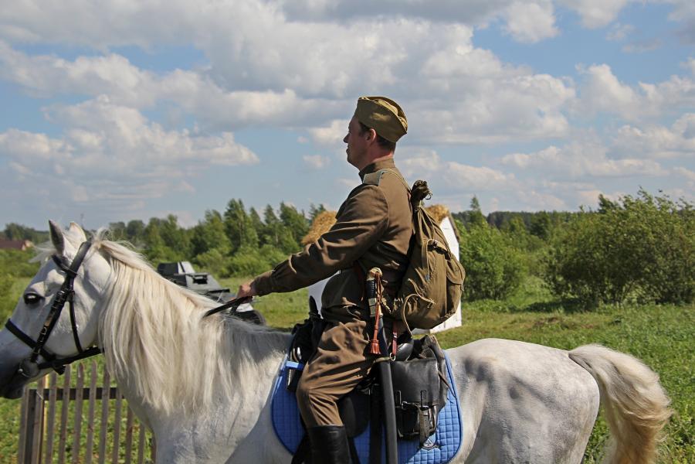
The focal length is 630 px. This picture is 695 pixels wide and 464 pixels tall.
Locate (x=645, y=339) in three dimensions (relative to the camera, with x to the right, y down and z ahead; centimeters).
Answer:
(556, 201, 1183)

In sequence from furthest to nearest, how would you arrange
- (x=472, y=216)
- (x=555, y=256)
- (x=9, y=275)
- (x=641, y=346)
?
(x=472, y=216), (x=555, y=256), (x=9, y=275), (x=641, y=346)

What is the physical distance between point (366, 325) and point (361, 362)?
18 cm

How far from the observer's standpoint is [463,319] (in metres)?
22.5

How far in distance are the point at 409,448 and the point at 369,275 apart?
892mm

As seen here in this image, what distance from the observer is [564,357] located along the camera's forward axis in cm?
348

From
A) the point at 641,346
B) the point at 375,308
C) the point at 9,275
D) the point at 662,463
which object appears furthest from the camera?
the point at 9,275

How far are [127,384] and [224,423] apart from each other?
0.62 meters

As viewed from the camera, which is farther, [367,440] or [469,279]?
[469,279]

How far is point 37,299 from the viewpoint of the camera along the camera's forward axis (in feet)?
11.1

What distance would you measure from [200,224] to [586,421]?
2409 inches

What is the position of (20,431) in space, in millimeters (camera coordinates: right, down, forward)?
(-3363, 2053, 6512)

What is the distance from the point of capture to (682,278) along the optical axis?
22.8 metres

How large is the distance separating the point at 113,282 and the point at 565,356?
250 centimetres

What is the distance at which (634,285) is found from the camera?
2381 cm

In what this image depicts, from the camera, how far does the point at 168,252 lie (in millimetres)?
58688

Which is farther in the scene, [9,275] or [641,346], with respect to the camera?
[9,275]

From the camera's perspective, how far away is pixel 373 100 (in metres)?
3.41

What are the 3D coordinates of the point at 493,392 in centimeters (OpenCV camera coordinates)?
(76, 83, 329)

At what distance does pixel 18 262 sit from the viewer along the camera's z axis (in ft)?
123

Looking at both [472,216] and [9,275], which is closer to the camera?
[9,275]

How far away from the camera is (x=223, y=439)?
317 centimetres

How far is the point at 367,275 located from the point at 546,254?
28204mm
